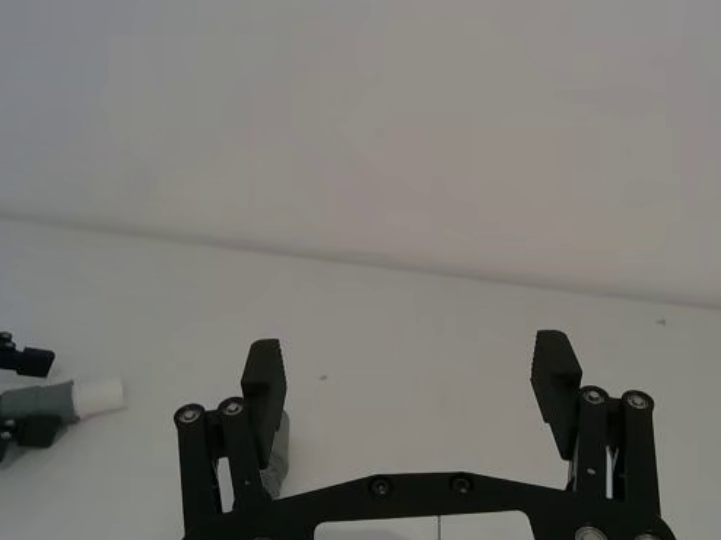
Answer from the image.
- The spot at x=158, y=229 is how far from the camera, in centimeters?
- Somewhere near 54.6cm.
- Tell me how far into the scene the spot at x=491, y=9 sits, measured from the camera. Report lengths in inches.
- Looks like 15.2in.
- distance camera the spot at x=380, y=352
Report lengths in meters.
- Its depth is about 0.399m.
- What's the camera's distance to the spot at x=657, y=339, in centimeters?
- I'd say 41.5cm.
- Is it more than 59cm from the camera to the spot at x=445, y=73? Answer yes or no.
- no
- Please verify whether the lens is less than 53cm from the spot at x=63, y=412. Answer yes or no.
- yes
